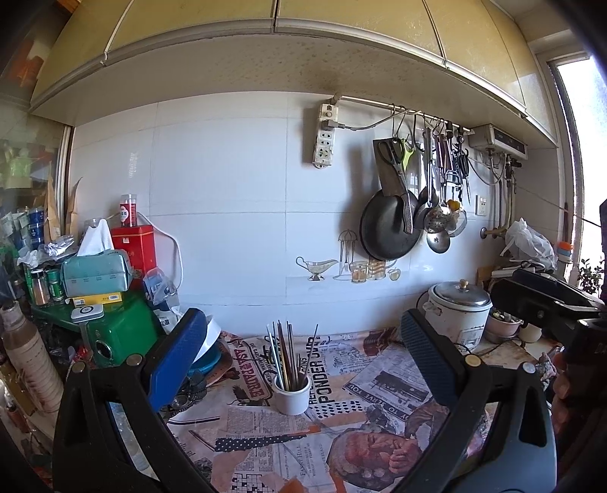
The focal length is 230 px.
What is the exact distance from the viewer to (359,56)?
39.8 centimetres

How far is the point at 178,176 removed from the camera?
619 mm

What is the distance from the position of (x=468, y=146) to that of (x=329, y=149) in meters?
0.638

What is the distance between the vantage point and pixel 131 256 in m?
0.548

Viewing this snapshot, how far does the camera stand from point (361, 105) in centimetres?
65.4

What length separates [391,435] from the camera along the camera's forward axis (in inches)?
14.68

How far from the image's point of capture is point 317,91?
24.28 inches

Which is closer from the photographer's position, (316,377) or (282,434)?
(282,434)

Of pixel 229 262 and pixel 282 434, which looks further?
pixel 229 262

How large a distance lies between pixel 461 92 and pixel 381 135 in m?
0.318

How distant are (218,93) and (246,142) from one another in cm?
20.2

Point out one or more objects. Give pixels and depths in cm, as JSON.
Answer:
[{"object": "chopsticks", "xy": [285, 354], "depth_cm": 52.8}, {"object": "cup", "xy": [291, 396], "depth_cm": 43.9}]

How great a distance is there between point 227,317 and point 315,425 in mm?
442

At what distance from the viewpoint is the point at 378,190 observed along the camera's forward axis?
28.26 inches

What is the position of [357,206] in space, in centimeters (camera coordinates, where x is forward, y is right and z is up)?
(71.6, 16.7, 11.9)

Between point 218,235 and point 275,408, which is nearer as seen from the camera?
point 275,408

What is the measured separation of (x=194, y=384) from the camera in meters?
0.479

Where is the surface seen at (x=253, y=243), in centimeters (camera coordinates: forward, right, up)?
(69.0, -15.2, 0.2)
